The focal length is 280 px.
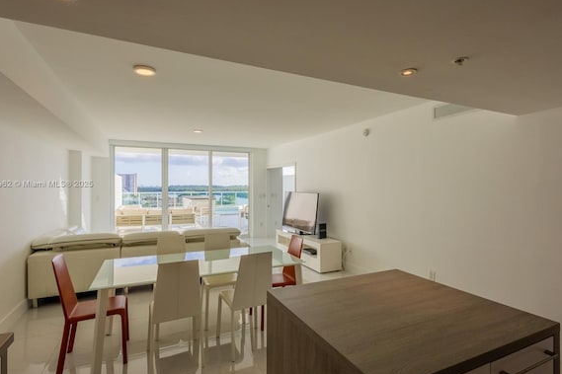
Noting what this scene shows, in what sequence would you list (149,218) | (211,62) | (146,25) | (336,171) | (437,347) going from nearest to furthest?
(437,347)
(146,25)
(211,62)
(336,171)
(149,218)

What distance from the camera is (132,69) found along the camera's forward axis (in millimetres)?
2392

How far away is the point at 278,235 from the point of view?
6363 mm

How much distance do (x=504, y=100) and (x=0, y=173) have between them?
460 cm

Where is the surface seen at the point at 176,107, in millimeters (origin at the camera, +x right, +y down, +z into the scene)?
(-1347, -1031, 3555)

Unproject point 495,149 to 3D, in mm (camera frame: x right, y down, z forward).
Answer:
(2140, -376, 2745)

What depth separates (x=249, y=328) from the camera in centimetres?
291

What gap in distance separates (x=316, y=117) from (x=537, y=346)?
3495 millimetres

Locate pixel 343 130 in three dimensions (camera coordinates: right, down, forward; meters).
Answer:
(1.09, -0.99, 4.83)

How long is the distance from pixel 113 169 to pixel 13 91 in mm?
5025

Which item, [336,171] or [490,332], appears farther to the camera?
[336,171]

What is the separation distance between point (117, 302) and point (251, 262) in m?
1.21

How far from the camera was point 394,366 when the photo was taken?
0.85m

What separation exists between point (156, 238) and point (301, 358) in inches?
119

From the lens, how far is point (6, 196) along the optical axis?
2.88m

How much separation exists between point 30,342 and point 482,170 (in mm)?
4688

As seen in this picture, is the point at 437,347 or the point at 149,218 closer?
the point at 437,347

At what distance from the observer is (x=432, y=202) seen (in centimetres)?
336

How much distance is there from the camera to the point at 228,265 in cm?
268

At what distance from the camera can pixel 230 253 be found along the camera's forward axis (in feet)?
10.5

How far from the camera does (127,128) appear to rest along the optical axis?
4.94 meters

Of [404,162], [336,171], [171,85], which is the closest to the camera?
[171,85]

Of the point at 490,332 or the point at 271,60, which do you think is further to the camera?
the point at 271,60
